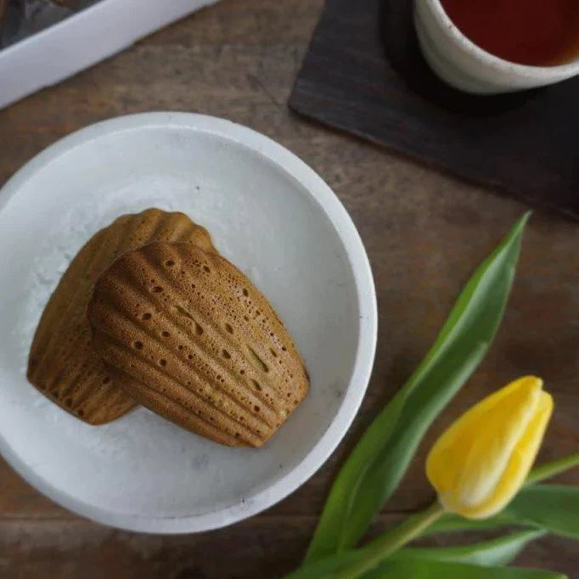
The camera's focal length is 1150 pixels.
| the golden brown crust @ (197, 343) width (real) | 58 mm |
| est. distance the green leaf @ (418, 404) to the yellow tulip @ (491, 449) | 112 mm |
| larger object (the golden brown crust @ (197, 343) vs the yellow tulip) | the golden brown crust |
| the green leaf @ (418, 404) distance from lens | 437 mm |
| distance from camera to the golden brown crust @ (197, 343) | 406 mm |
